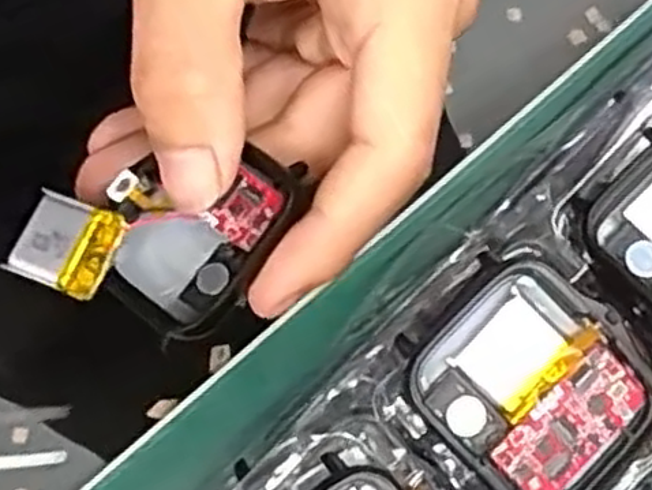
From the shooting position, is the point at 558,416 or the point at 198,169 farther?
the point at 198,169

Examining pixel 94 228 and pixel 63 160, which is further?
pixel 63 160

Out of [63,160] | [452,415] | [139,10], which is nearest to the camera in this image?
[452,415]

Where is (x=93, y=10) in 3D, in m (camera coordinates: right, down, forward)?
(-0.117, -0.119, 0.451)

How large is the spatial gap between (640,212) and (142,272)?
0.108m

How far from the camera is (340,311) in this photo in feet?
0.756

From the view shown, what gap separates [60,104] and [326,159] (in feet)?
0.926

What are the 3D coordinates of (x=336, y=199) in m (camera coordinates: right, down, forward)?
(0.002, -0.009, 0.184)

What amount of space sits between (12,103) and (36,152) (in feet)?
0.086

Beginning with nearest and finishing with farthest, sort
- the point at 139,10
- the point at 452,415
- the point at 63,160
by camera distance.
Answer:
the point at 452,415, the point at 139,10, the point at 63,160

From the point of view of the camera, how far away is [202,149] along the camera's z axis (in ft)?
0.614

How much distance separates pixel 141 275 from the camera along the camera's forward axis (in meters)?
0.200

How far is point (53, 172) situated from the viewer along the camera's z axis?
445mm

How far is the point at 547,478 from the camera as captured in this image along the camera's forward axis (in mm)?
164

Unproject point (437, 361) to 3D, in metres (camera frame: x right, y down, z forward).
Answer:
(0.021, 0.022, 0.168)

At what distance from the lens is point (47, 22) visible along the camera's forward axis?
0.447 metres

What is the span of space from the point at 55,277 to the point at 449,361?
0.086 meters

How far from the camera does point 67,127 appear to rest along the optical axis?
1.469 feet

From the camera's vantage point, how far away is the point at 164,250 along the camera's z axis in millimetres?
203

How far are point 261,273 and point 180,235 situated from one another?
2.6 centimetres

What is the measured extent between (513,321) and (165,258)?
8.1 centimetres

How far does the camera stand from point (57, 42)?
17.62 inches

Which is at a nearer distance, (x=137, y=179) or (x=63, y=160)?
(x=137, y=179)
